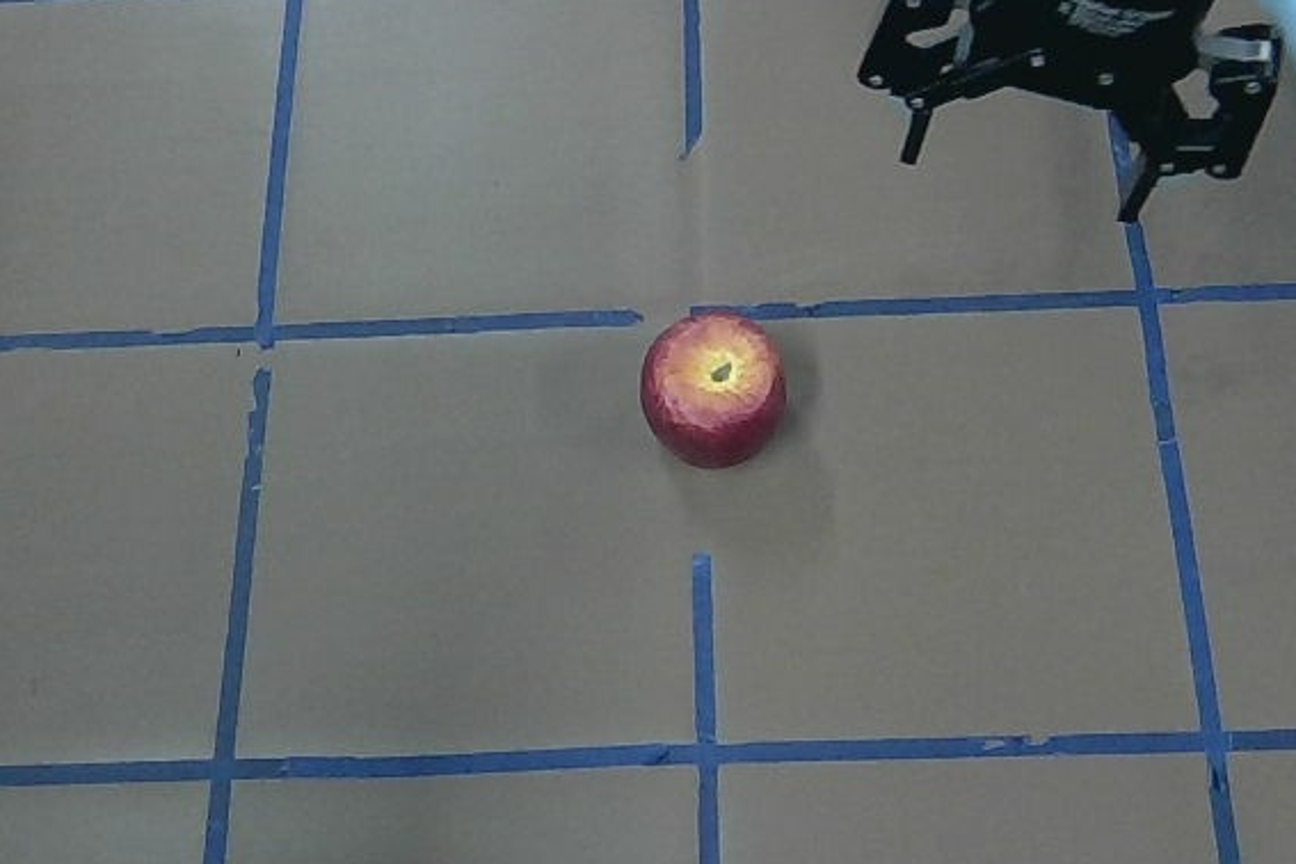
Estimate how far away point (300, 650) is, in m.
0.817
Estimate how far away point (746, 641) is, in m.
0.803
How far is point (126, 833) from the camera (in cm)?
78.5
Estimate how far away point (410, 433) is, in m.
0.866
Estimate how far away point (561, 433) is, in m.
0.863
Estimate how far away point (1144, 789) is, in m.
0.768
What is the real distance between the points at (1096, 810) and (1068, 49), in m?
0.398
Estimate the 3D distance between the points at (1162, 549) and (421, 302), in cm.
42.0
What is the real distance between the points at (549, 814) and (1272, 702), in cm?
35.6
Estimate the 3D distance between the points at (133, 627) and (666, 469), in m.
0.288
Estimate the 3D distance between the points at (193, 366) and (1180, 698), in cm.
55.1
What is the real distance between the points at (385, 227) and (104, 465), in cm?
20.2
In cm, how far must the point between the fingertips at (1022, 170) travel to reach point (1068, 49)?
12.4
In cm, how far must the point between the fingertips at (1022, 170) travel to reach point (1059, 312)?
21.9
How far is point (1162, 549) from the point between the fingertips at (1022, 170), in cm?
25.5
